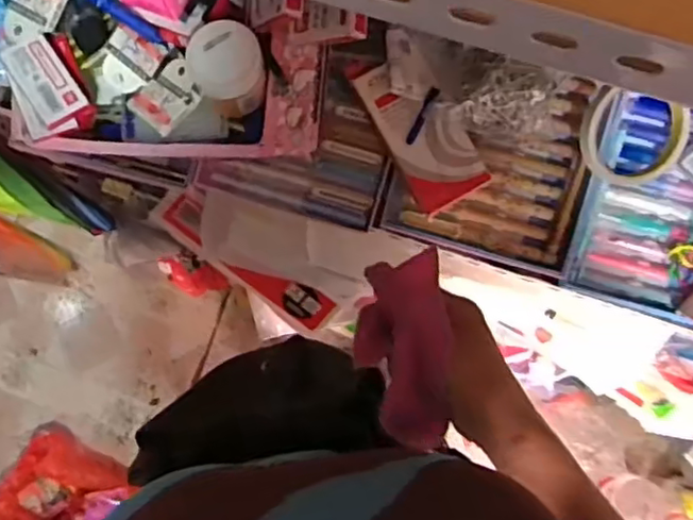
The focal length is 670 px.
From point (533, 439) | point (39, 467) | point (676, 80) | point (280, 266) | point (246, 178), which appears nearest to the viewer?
point (676, 80)

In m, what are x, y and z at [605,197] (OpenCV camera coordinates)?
(0.226, -0.055, 0.615)

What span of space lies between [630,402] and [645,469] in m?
0.710

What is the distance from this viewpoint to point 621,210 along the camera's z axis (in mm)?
620

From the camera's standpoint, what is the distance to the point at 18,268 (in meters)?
0.744

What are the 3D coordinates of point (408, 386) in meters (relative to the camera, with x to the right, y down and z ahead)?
(0.041, 0.084, 0.456)

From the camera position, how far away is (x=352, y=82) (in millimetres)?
579

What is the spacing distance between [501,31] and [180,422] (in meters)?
0.442

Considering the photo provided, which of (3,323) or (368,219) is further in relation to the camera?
(3,323)

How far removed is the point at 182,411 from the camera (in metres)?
0.559

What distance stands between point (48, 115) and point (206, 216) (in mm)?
325

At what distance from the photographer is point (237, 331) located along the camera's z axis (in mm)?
1449

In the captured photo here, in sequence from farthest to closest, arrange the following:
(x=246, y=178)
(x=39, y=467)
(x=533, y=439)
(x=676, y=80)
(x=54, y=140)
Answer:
(x=39, y=467), (x=246, y=178), (x=54, y=140), (x=533, y=439), (x=676, y=80)

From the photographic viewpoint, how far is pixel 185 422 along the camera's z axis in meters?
0.551

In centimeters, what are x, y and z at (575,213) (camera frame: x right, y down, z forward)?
(19.6, -4.1, 60.2)

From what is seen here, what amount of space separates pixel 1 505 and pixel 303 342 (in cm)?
104.3

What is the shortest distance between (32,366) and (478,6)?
56.47 inches

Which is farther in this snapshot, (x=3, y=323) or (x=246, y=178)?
(x=3, y=323)

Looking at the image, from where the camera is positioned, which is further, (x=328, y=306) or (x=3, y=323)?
(x=3, y=323)

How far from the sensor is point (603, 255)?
62.8cm

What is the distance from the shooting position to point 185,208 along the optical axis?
2.809 ft

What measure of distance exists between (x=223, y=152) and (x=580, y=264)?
33.1 cm

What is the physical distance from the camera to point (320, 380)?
558 mm
